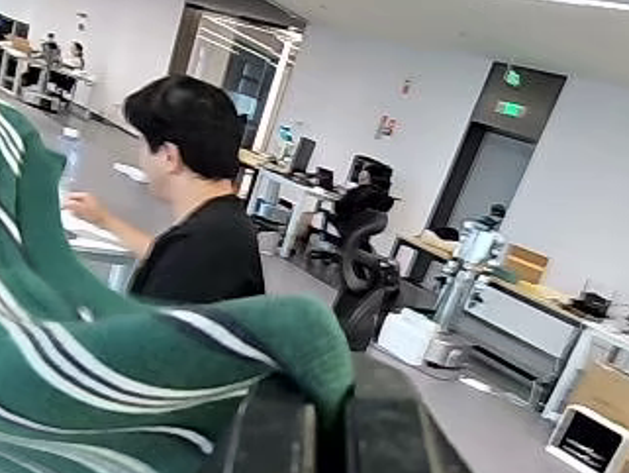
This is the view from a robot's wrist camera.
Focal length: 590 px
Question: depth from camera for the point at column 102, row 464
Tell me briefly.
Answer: Roughly 101 millimetres.

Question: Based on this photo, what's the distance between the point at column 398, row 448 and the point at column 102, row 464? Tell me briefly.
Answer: Estimated: 59 millimetres.

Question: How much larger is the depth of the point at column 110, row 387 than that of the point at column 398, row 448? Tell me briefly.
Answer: Around 29 millimetres deeper.

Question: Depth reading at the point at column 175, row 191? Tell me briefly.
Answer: Looks like 1122 millimetres.

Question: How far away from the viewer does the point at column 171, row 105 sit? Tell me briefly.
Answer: Somewhere near 1106 millimetres.

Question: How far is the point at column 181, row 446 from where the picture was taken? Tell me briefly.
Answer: Roughly 96 millimetres from the viewpoint.

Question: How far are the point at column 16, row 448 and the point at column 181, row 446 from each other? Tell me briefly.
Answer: Just about 32 millimetres.

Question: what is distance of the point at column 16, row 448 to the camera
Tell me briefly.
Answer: 105 millimetres from the camera.

